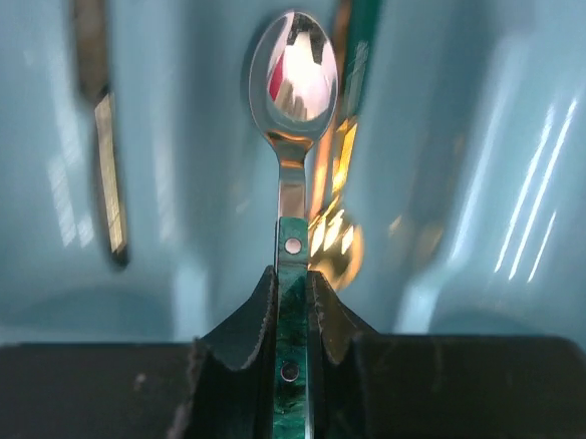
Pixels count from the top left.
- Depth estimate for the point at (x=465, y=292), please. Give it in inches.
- About 9.6 inches
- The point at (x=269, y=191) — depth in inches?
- About 8.8 inches
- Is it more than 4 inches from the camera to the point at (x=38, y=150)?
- Yep
